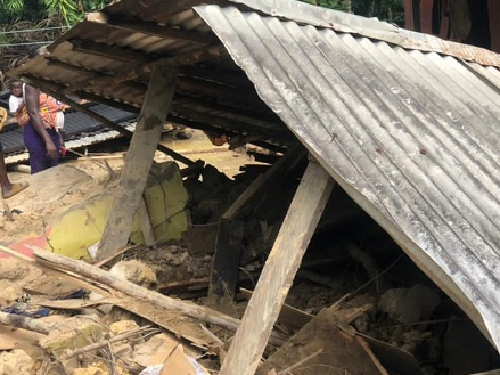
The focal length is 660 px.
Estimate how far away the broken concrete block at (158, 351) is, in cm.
411.7
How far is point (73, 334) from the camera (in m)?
3.994
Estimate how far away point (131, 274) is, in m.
5.012
